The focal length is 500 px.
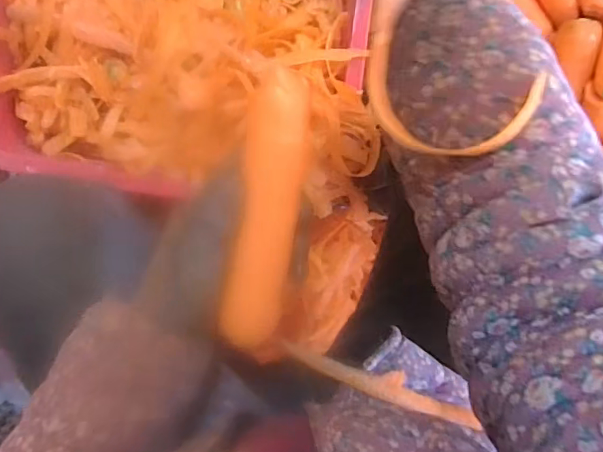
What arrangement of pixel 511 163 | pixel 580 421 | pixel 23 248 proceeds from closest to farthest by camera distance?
pixel 580 421, pixel 511 163, pixel 23 248

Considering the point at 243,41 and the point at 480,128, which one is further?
the point at 243,41

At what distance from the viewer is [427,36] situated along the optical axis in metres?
0.258

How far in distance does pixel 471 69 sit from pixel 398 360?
227 mm

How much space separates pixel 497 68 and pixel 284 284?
0.172 metres

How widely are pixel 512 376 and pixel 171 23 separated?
53.6 centimetres

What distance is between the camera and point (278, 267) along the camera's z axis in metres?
0.308

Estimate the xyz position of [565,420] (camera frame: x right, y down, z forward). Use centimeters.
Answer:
(10.9, 8.0, 20.8)

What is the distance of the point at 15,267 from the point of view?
0.361 meters

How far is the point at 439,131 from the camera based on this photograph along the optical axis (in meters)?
0.264

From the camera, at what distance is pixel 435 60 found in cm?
25.9

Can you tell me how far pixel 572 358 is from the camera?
220 millimetres

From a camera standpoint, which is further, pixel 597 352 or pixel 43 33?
pixel 43 33

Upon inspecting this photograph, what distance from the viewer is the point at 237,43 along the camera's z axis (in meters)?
0.592

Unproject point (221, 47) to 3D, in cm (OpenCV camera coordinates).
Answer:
(-9.3, -20.8, 58.8)

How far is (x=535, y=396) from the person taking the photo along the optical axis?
22.2 centimetres

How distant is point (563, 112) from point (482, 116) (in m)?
0.041

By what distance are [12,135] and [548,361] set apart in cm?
59.6

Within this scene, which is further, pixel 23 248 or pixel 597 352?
pixel 23 248

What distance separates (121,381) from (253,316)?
0.284ft

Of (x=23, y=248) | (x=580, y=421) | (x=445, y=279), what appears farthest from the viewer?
(x=23, y=248)

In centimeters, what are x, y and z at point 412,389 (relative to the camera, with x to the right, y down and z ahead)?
(8.8, 13.0, 40.2)

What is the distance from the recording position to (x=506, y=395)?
238mm
